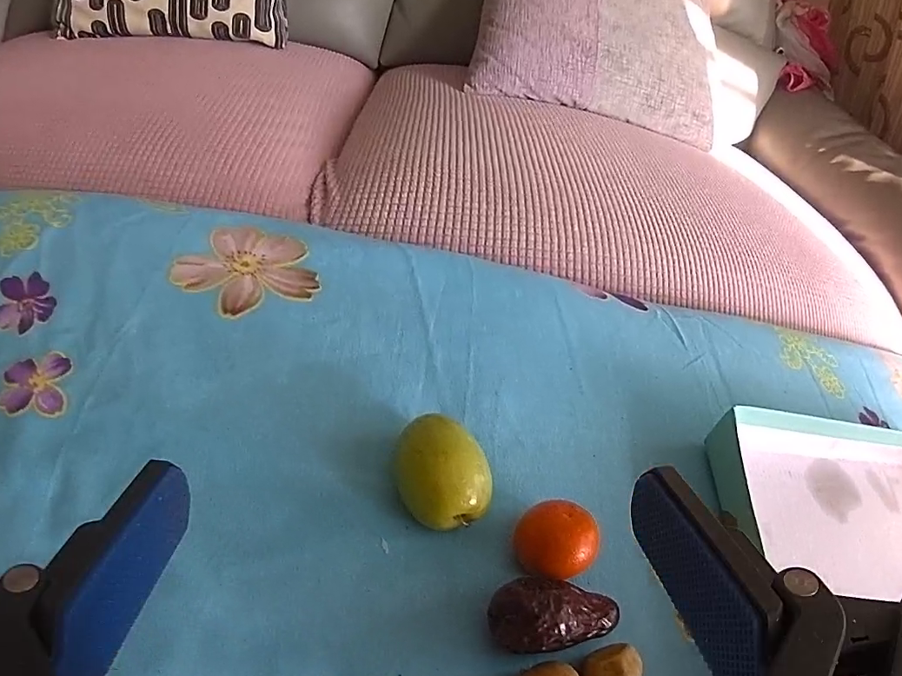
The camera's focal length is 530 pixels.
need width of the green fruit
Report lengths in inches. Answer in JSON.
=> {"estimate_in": 1.5}
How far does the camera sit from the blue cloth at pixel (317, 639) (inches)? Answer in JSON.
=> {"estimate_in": 6.5}
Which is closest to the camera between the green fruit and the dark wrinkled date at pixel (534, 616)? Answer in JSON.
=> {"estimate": "dark wrinkled date"}
